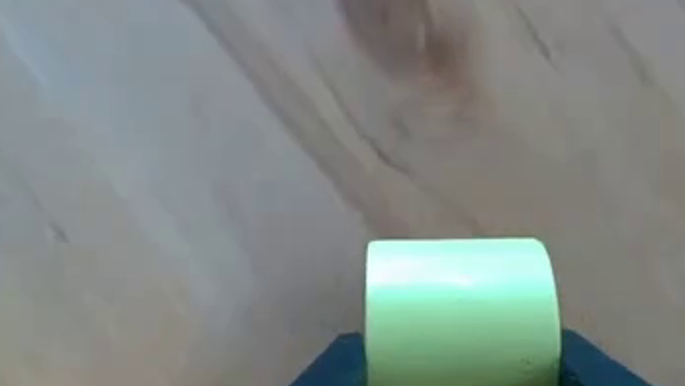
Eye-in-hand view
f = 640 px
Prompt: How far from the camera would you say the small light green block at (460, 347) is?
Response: 9.0 cm.

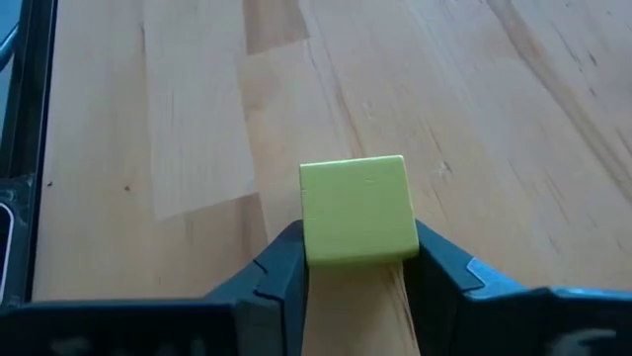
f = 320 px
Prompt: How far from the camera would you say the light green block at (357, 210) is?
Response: 8.6 cm.

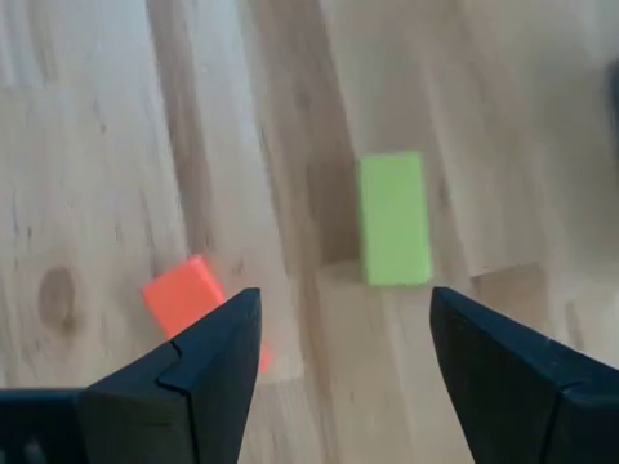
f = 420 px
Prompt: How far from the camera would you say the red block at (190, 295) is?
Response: 18.7 cm.

